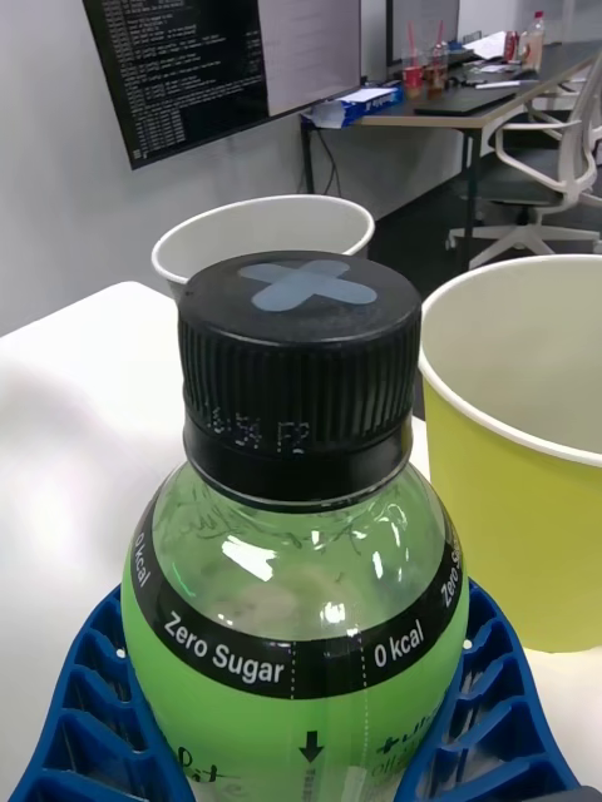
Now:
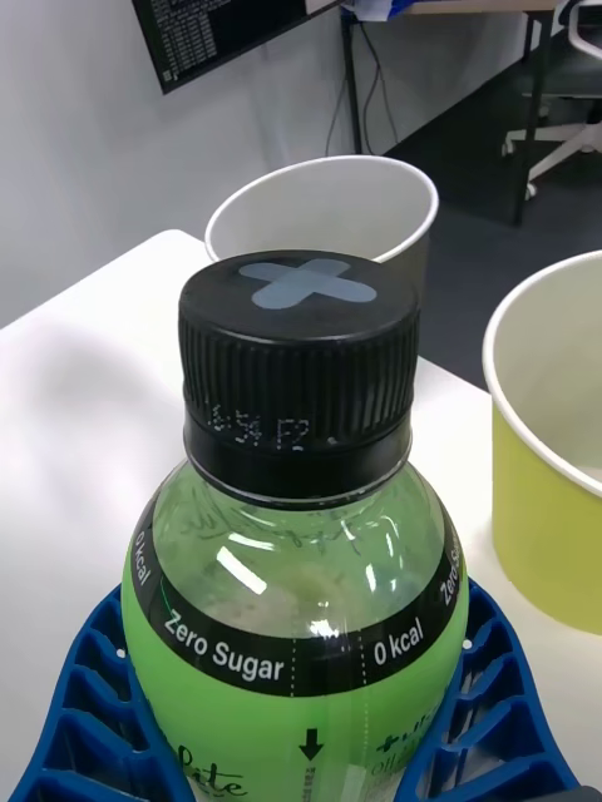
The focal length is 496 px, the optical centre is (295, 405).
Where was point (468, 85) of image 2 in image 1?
[414, 190]
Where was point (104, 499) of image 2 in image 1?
[28, 527]
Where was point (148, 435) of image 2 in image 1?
[83, 464]
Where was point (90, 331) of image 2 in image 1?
[35, 368]
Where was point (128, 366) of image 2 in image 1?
[70, 400]
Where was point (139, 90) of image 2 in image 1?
[110, 166]
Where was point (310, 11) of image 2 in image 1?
[272, 114]
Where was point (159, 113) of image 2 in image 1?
[128, 188]
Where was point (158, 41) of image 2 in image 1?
[131, 124]
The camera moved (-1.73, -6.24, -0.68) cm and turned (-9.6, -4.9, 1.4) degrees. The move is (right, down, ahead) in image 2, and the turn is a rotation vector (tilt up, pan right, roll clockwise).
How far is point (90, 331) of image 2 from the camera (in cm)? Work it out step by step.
Match in image 1: (35, 368)
Lens distortion: small
With the camera's turn undone = (35, 368) rotated by (9.6, 4.9, -1.4) degrees = (79, 292)
Shift in y = 292 - 331 = -39 px
Pixels from centre = 292 - 405 = -113 px
Depth = (focal length * move down - pixels from centre * move ahead) / shift = (496 * (-6.24) - (-113) * (-0.68)) / (-39) = (-3095.04 - 76.84) / (-39) = -3171.88 / (-39) = 81.3 cm
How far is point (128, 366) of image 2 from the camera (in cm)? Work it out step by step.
Match in image 1: (70, 400)
Lens distortion: small
With the camera's turn undone = (70, 400) rotated by (9.6, 4.9, -1.4) degrees = (116, 322)
Shift in y = 322 - 366 = -44 px
Pixels from centre = 322 - 405 = -83 px
Depth = (focal length * move down - pixels from centre * move ahead) / shift = (496 * (-6.24) - (-83) * (-0.68)) / (-44) = (-3095.04 - 56.44) / (-44) = -3151.48 / (-44) = 71.6 cm
